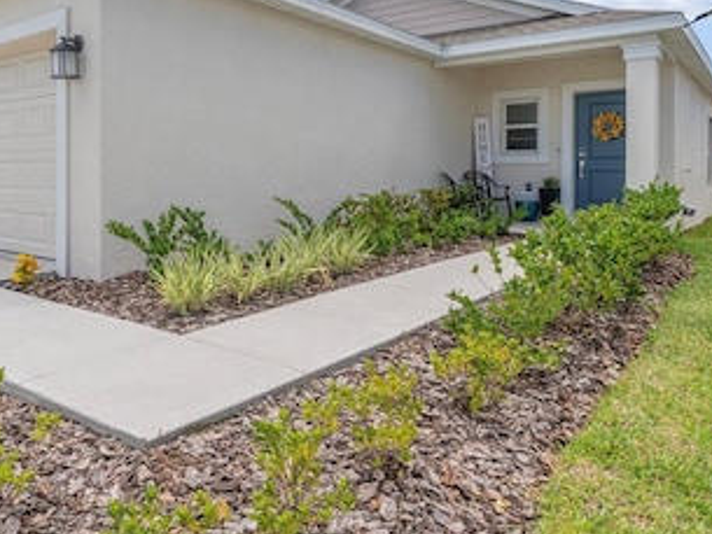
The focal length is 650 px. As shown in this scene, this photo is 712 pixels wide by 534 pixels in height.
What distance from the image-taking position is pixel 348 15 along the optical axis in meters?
7.89

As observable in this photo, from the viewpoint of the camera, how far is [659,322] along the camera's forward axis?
5.00 m

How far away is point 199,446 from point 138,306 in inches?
96.7

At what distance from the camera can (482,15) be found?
11634mm

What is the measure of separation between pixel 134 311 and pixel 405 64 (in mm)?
6292

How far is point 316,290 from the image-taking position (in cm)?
573

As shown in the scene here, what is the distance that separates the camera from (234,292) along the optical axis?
5.25 meters

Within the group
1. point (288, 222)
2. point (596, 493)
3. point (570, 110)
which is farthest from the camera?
point (570, 110)

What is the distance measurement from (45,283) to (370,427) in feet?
13.8

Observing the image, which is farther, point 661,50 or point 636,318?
point 661,50

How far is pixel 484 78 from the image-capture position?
37.8 feet

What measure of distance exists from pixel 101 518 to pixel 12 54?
6.22m

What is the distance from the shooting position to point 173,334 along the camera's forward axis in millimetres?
4337

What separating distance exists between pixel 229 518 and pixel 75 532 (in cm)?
52

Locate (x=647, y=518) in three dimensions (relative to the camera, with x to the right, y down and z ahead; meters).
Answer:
(1.05, 0.90, 2.62)

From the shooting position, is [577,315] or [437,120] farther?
[437,120]

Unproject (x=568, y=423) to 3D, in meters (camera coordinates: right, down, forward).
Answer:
(1.02, 0.74, 3.42)

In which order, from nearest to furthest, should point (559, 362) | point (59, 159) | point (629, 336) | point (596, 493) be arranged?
point (596, 493), point (559, 362), point (629, 336), point (59, 159)

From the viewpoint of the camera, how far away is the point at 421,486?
2.66 metres

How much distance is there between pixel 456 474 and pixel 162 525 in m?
1.31

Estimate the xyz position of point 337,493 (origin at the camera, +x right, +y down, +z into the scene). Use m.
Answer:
(-0.07, 0.72, 2.23)

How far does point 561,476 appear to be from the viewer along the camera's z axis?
2912mm

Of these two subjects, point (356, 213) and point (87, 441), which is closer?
point (87, 441)
